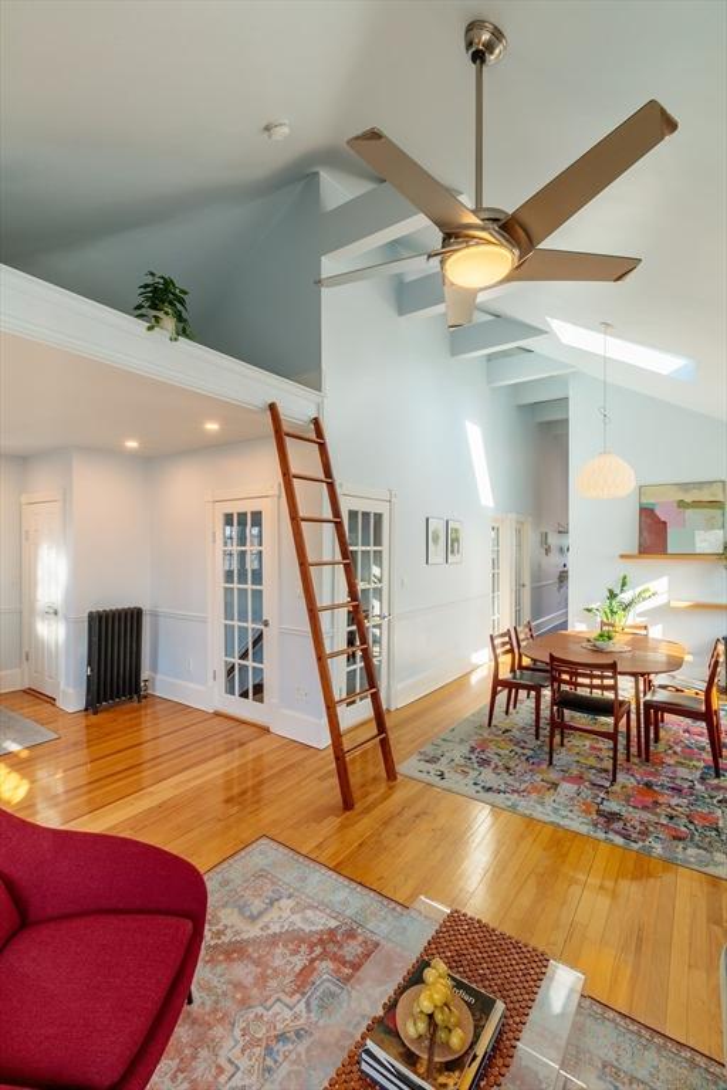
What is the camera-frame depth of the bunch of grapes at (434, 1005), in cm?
122.4
